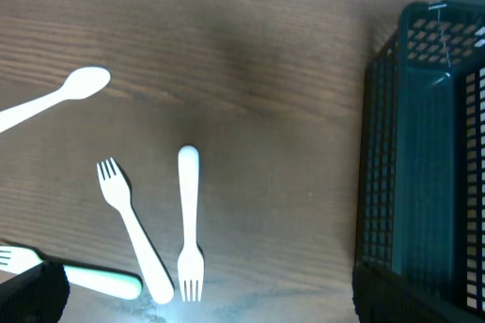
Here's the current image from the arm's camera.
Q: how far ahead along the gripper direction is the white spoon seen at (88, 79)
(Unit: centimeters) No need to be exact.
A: 28cm.
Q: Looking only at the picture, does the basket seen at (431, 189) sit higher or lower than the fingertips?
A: Higher.
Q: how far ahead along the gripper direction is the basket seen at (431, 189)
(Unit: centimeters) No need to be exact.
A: 21cm.
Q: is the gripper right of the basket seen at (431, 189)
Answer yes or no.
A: No.
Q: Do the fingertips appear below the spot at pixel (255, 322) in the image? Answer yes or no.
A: No.
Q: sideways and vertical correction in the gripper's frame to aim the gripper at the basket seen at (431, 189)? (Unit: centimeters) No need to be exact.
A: 25cm right, then 9cm down.
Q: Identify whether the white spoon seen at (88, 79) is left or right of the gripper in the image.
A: Left.
